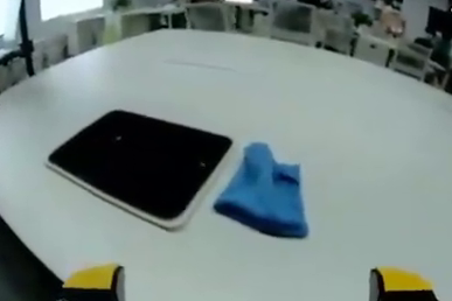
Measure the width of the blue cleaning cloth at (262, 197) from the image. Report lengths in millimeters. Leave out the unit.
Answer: 81
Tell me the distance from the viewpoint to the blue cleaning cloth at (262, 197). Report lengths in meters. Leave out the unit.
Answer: 0.235
